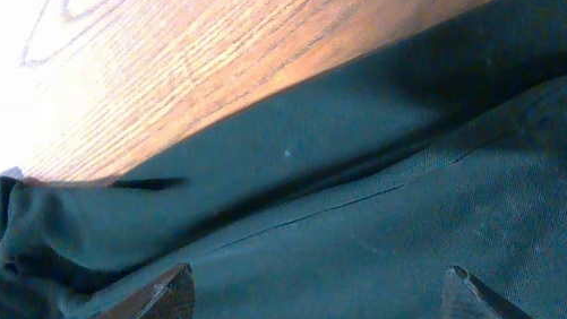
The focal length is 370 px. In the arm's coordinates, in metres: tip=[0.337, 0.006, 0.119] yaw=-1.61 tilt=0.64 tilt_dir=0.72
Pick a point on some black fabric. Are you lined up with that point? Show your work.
Black fabric: pixel (474, 152)
Going straight down, the gripper lands at: (421, 227)
Error right in the image ≈ 0.028 m
Error up in the image ≈ 0.041 m
Image right, in the arm's axes = (cos(yaw), sin(yaw)) = (cos(-1.61), sin(-1.61)) = (-0.039, -0.999)
Image up, in the arm's axes = (-sin(yaw), cos(yaw)) = (0.999, -0.039)
Move = error right · image right + error up · image up = 0.028 · (-0.039, -0.999) + 0.041 · (0.999, -0.039) = (0.040, -0.030) m
New position = tip + move = (0.337, 0.006) + (0.040, -0.030) = (0.377, -0.024) m
Distance to move = √(0.040² + (-0.030)²) = 0.050 m
Lined up (within 0.02 m)? 0.050 ≥ 0.02, so no
